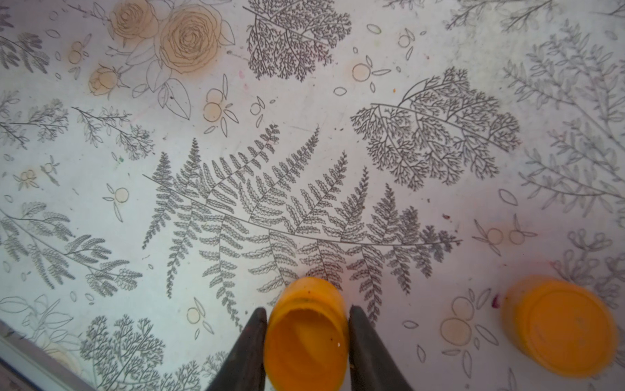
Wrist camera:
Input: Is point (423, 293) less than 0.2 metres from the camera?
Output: Yes.
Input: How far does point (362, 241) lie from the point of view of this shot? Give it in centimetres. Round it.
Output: 12
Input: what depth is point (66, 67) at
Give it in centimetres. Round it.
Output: 13
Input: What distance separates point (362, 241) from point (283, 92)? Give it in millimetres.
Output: 86
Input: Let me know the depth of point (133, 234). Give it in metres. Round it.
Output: 0.12
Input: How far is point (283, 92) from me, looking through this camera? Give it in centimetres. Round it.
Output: 13
